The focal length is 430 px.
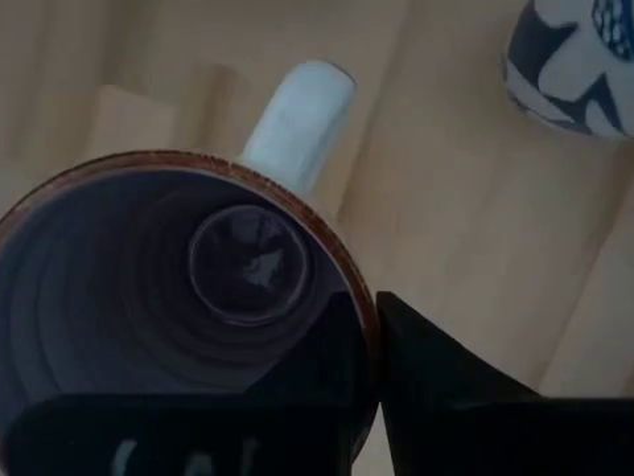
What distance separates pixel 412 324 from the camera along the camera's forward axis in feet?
0.278

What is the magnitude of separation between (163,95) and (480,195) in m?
0.170

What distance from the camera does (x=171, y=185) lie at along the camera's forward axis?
12.3 cm

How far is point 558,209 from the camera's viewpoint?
22.1 cm

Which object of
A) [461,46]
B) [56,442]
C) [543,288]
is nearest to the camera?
[56,442]

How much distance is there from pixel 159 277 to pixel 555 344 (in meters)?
0.214

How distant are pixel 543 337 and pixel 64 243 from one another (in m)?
0.236

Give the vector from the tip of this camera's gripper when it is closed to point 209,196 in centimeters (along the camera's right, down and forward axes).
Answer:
(-4.9, -3.4, 3.3)

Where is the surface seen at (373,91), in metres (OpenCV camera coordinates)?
(0.028, -0.073, 0.213)

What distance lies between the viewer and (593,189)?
0.716 feet

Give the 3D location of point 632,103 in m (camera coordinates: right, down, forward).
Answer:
(0.090, -0.038, 0.119)

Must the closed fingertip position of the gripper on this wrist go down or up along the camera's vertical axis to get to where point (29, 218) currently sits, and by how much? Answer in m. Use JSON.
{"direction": "up", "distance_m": 0.024}

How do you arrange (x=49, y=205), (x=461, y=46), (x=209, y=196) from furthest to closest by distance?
(x=461, y=46) → (x=209, y=196) → (x=49, y=205)

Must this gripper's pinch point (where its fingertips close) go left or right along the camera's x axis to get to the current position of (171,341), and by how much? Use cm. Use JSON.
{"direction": "left", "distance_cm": 6.1}

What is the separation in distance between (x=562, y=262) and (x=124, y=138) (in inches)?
9.44

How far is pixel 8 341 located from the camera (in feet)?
0.335

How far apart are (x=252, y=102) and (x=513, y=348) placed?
7.66 inches

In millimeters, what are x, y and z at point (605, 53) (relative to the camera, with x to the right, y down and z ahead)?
(80, -51, 115)

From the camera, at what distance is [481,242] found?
22.6cm

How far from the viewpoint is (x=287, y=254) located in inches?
6.04

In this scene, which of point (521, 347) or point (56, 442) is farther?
point (521, 347)

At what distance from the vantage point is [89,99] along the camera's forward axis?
0.716ft

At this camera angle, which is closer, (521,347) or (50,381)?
(50,381)

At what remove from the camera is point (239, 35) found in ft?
0.689

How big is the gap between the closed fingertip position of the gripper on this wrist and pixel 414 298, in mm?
131

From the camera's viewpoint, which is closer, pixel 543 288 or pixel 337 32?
pixel 337 32

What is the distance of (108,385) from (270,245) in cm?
6.6
